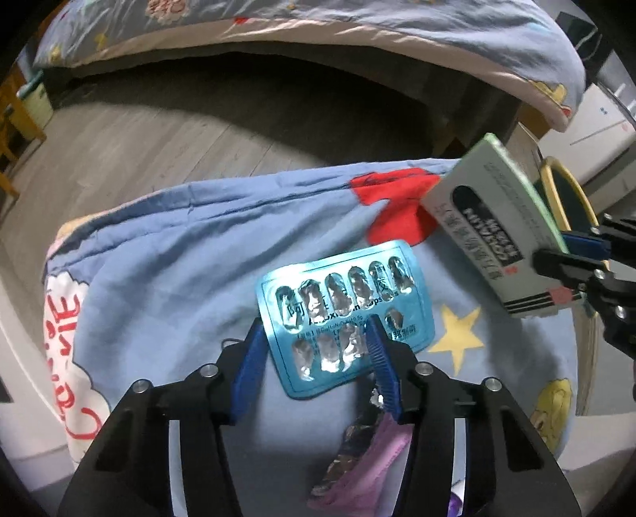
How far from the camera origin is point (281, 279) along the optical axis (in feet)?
0.41

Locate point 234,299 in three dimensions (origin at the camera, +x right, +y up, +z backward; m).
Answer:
(-0.046, -0.020, -0.127)

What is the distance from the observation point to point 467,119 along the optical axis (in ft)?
1.10

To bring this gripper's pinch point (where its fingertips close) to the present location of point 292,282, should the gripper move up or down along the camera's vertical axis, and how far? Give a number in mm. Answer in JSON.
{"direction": "up", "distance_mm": 25}

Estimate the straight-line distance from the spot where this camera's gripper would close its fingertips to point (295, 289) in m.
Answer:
0.03

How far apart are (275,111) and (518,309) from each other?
1.923ft

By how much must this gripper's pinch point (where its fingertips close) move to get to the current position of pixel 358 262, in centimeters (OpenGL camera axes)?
(2.2, 3.5, -0.2)

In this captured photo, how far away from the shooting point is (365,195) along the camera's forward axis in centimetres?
14.9

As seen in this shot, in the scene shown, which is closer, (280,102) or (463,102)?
(463,102)

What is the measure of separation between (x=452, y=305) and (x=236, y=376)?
14.3 centimetres

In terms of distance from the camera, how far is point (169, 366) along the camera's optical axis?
0.356ft

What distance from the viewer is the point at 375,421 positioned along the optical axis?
112 millimetres

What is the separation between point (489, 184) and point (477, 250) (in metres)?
0.05

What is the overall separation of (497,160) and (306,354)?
5.73 inches

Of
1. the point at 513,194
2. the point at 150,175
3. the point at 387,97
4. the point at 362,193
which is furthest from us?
the point at 387,97

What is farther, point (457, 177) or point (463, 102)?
point (463, 102)

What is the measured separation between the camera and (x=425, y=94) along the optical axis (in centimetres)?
34.0

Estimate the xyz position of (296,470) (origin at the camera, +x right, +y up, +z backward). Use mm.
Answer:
(-12, -121, -104)

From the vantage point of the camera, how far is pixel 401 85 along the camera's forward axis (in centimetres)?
34.0

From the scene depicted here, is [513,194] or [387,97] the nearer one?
[513,194]

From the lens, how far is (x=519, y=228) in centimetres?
10.8

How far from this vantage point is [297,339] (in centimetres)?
11.9

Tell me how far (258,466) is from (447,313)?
0.15 meters

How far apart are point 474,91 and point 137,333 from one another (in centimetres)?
53.8

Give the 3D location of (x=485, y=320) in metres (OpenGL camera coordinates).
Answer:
(0.127, -0.044, -0.151)

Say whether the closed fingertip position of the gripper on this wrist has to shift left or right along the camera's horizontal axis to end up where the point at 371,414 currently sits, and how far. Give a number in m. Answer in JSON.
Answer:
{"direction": "right", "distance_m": 0.030}

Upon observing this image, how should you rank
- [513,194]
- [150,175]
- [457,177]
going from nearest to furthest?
[513,194] → [457,177] → [150,175]
